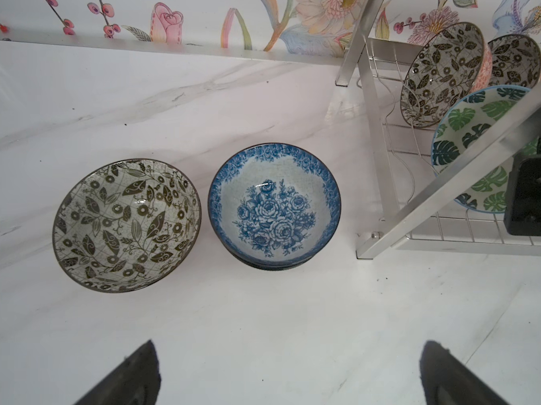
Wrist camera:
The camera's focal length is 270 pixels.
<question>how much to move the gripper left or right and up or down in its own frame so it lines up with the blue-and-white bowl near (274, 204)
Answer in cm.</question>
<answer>The gripper should go 1.8 centimetres left and 4.0 centimetres down.</answer>
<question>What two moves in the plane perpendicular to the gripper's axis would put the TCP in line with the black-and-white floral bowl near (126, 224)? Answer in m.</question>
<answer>Go 0.165 metres left and 0.048 metres down.</answer>
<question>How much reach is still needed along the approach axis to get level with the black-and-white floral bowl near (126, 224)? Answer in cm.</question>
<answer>Looks like 17.1 centimetres.</answer>
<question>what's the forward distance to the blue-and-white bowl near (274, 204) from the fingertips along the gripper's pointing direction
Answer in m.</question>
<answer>Close to 0.194 metres.</answer>
